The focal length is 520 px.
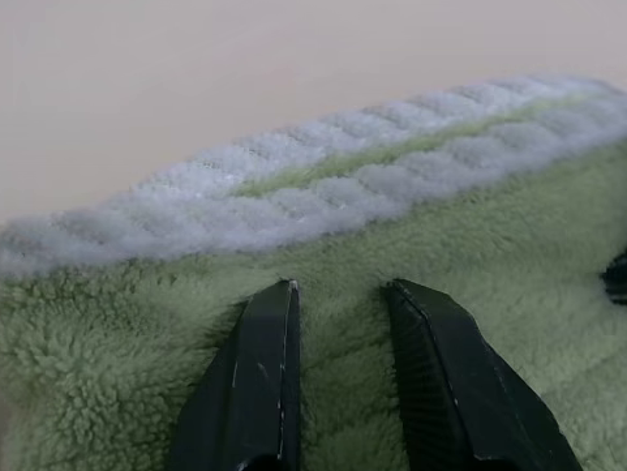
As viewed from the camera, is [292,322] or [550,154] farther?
[550,154]

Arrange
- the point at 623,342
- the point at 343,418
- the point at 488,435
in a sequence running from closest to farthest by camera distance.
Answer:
1. the point at 488,435
2. the point at 343,418
3. the point at 623,342

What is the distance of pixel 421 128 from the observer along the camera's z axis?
123mm

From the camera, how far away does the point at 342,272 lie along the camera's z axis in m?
0.10

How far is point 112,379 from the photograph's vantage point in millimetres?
76

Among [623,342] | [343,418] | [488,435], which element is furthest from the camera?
[623,342]

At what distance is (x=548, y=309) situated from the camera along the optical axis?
0.11 meters

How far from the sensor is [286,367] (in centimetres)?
6.7

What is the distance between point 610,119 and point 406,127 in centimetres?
5.6

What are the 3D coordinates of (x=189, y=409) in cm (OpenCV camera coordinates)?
(-1.5, 2.2, 6.3)

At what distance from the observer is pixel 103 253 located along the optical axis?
0.278 ft

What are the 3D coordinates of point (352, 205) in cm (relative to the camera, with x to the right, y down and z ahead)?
(0.8, -0.6, 10.7)

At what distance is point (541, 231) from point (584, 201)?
0.054ft

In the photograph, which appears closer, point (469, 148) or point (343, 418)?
point (343, 418)

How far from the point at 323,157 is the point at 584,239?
0.202 ft

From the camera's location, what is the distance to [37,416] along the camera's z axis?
0.233ft

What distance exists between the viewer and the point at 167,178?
10.2cm

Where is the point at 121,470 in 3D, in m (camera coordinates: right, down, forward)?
(-0.027, 0.033, 0.070)

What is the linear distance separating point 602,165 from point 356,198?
6.5 cm

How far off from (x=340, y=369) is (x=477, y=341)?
0.085ft

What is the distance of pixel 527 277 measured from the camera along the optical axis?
0.11 m

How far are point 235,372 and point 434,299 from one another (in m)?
0.04

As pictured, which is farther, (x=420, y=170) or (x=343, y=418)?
(x=420, y=170)
